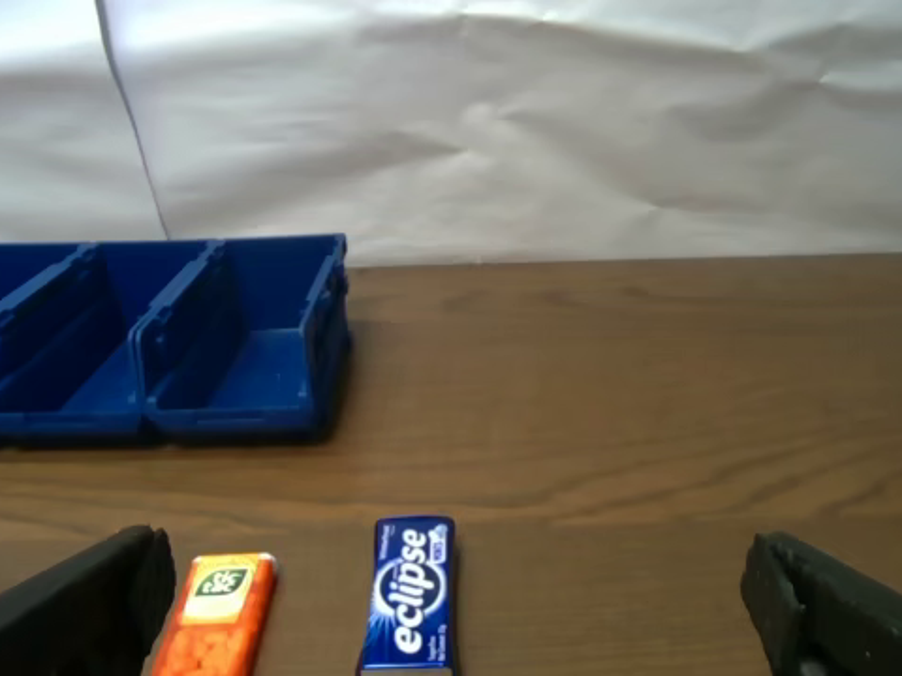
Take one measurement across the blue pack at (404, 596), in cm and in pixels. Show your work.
Real size ≈ 3.5 cm
Edges: (371, 596), (453, 596)
Size in the image = 453 - 371 = 82 px
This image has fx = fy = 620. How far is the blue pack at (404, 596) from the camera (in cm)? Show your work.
Distance = focal length · real size / size in the image = 620 · 3.5 / 82 = 26.5 cm
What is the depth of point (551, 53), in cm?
50.7
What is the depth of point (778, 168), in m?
0.56
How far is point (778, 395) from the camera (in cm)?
41.4
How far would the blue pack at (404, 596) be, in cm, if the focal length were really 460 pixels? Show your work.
Distance = focal length · real size / size in the image = 460 · 3.5 / 82 = 19.6 cm
